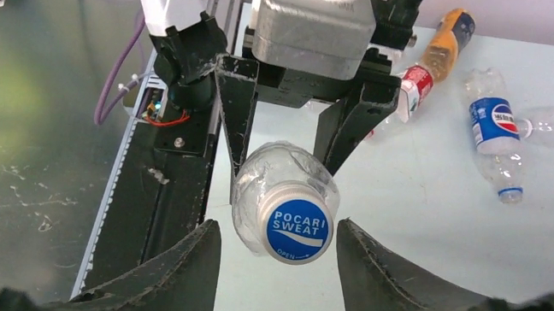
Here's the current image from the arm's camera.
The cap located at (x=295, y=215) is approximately 2.8 cm in width.
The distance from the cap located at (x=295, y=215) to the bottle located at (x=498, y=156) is 51.6 cm.
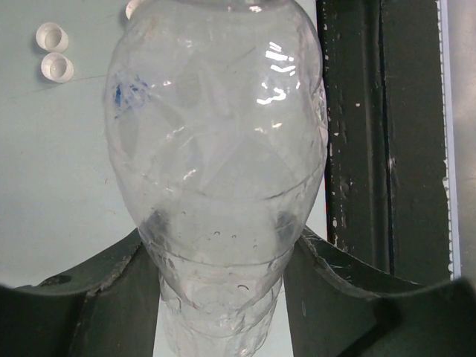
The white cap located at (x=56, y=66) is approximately 3.7 cm in width.
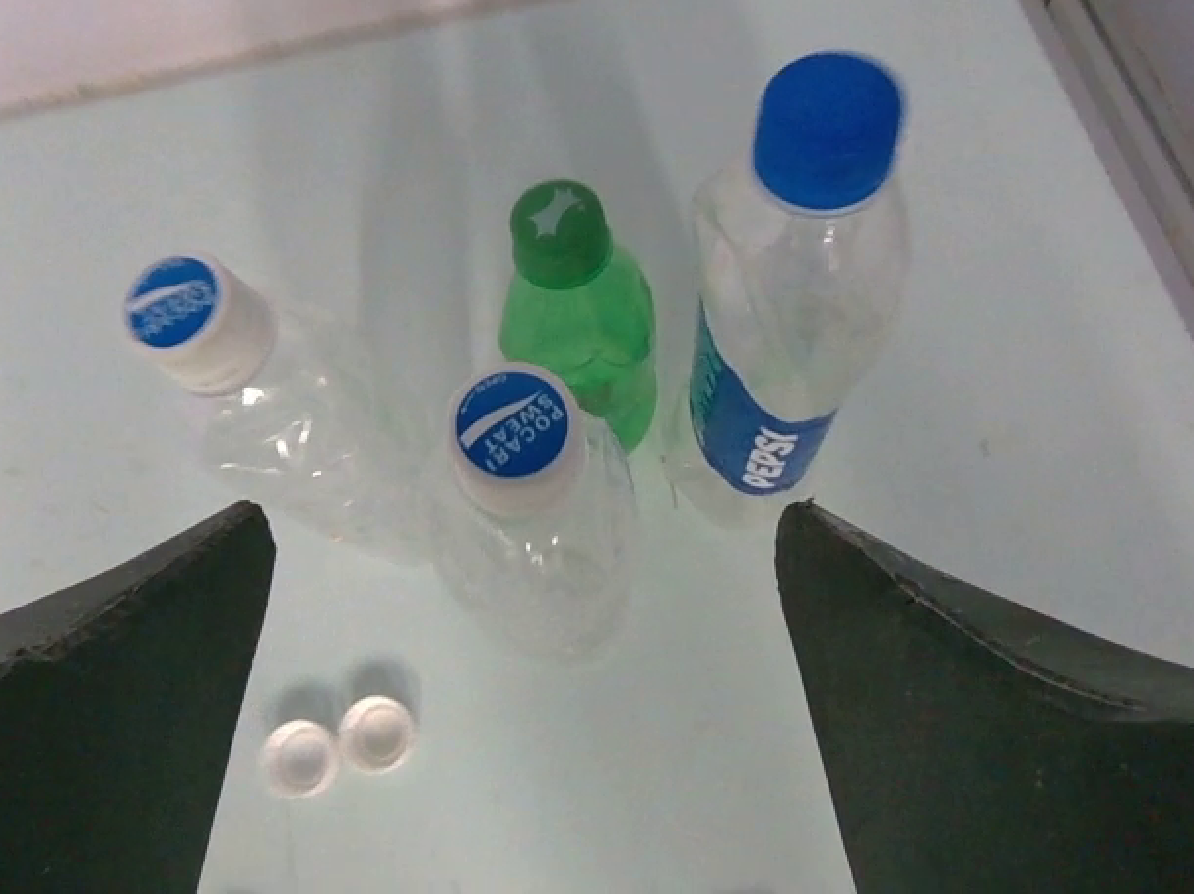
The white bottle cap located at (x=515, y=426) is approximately 3.0 cm in width.
